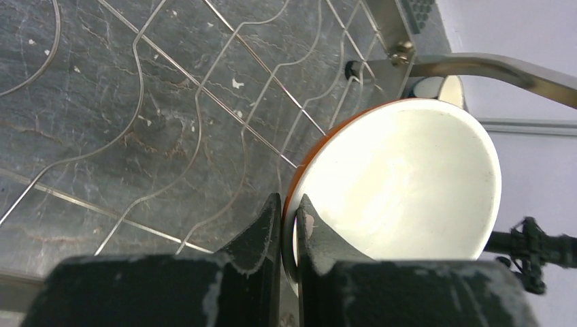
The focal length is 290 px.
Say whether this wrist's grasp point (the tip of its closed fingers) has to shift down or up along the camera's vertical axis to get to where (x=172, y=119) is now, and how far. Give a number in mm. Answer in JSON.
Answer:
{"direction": "up", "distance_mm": 50}

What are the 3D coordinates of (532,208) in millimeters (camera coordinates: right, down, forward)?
(501, 91, 610)

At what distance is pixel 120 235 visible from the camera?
19.1 cm

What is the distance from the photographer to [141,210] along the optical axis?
19.8cm

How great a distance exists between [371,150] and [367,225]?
1.93 inches

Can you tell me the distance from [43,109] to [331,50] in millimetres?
250

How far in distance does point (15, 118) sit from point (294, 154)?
0.204 meters

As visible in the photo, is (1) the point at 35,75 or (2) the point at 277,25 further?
(2) the point at 277,25

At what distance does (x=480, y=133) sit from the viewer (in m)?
0.136

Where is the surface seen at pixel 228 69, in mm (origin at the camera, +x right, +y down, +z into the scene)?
(-51, -74, 229)

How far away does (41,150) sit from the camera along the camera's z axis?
0.157 meters

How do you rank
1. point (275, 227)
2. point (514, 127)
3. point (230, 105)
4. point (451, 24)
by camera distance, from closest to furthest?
point (275, 227)
point (230, 105)
point (451, 24)
point (514, 127)

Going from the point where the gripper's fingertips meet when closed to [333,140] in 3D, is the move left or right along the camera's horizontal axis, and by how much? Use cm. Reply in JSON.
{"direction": "right", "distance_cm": 1.8}

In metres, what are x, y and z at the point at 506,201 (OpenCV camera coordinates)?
(0.470, 0.083, 0.642)

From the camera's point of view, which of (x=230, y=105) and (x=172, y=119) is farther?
(x=230, y=105)

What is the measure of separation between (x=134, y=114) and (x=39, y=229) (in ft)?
0.270

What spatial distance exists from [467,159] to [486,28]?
503 millimetres

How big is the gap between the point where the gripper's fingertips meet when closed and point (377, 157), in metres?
0.062

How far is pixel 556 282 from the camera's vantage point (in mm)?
536

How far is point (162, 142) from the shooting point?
202 millimetres

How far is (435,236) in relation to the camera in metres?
0.171

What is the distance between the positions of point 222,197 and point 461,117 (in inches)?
7.10

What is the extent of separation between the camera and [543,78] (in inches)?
8.27

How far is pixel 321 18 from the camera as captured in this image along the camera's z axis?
0.293 meters

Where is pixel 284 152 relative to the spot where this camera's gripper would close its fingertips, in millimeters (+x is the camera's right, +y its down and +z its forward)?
(-7, -30, 135)

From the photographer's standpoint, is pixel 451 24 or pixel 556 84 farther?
pixel 451 24

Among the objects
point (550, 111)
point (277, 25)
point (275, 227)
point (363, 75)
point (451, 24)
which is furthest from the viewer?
point (550, 111)
